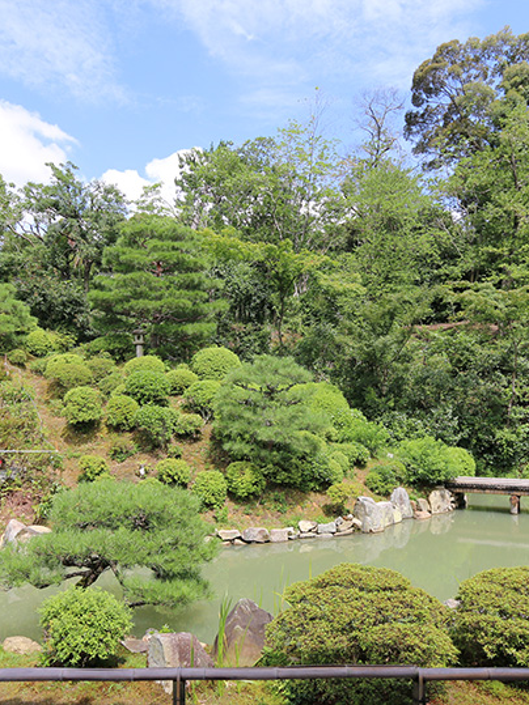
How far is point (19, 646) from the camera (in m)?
4.197
